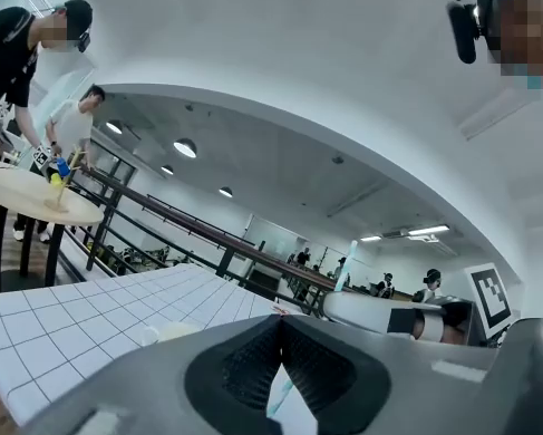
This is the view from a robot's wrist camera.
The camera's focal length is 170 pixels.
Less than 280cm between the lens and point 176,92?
Yes.
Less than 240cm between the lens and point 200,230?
Yes.
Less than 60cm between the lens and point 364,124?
No.
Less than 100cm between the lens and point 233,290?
Yes.
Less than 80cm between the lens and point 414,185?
No.
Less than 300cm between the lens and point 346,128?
Yes.
